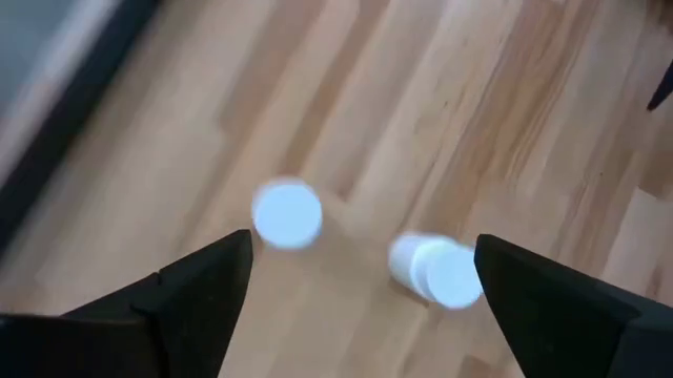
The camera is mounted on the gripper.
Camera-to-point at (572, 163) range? Roughly 11.5 inches from the viewpoint.
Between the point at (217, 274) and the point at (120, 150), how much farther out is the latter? Around 6.0 inches deeper.
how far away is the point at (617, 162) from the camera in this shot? It's roughly 11.8 inches from the lens.
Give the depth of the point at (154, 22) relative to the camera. Around 9.5 inches.
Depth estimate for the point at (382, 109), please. 10.5 inches from the camera.
